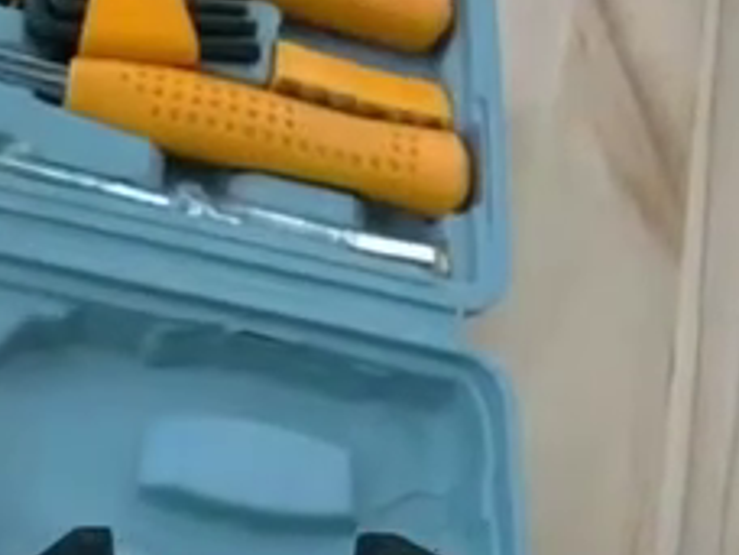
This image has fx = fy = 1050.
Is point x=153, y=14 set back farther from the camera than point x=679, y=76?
No

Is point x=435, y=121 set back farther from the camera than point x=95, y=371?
Yes

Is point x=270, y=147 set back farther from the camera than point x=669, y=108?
No

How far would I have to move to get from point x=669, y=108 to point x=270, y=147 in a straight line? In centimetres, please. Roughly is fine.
15 centimetres

